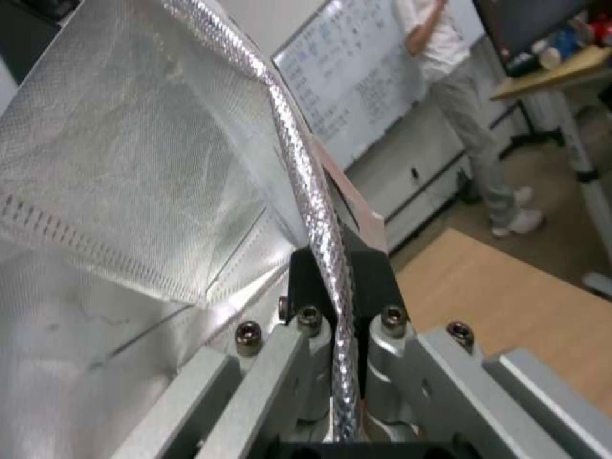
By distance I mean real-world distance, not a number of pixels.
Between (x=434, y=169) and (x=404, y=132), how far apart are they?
381mm

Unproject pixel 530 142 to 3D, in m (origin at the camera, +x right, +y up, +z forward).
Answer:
(1.963, 0.576, 2.694)

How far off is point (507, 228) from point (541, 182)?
44.5 cm

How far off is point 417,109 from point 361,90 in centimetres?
61.7

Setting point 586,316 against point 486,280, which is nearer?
point 586,316

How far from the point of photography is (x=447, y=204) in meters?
2.83

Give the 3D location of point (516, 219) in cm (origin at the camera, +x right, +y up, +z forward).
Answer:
(134.4, 5.0, 197.1)

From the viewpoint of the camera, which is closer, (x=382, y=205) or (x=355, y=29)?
(x=355, y=29)

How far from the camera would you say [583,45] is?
94.9 cm

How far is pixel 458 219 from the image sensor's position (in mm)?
2577

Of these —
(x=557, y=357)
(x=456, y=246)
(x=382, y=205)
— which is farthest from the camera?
(x=382, y=205)

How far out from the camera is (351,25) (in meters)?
2.35

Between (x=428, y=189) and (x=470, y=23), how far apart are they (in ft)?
3.40

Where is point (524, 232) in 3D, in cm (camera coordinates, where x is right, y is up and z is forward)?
(133.9, -1.1, 188.2)

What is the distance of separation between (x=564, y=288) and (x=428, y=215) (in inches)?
101.61

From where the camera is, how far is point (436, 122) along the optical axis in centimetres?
273.3

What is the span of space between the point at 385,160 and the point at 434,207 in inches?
22.34

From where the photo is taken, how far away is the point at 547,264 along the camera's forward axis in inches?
62.25

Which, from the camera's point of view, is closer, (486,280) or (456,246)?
(486,280)

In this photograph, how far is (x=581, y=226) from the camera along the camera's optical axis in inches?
63.66

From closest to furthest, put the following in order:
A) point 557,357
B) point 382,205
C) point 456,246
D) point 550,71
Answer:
point 557,357 < point 456,246 < point 550,71 < point 382,205

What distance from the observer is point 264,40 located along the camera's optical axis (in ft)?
8.26

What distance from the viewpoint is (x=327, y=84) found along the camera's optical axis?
2.40 meters
